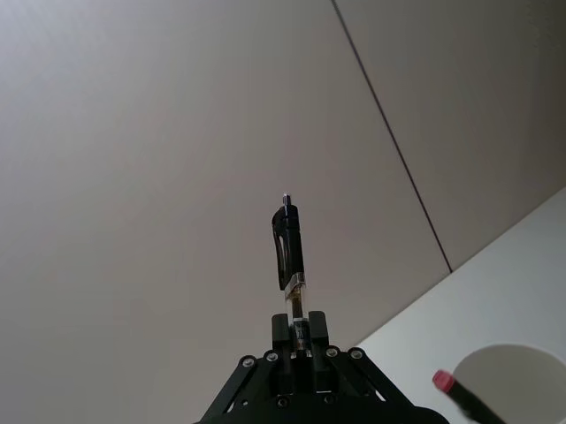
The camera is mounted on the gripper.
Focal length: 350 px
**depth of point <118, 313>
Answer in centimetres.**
About 44.7cm.

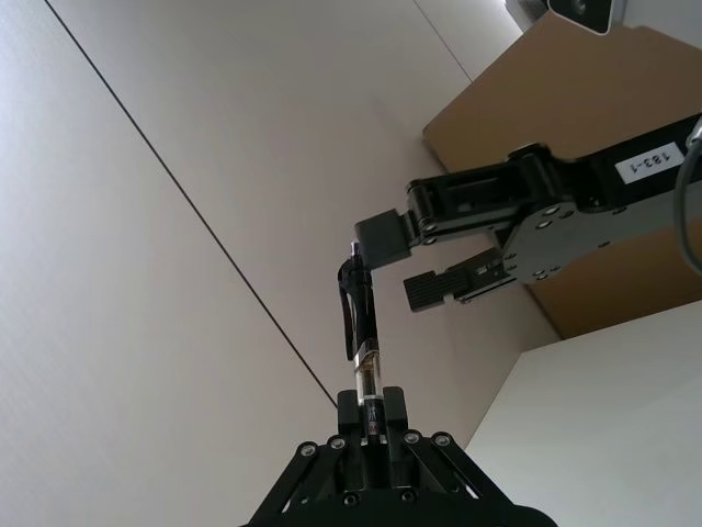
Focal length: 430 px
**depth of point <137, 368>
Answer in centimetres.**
About 48.7cm.

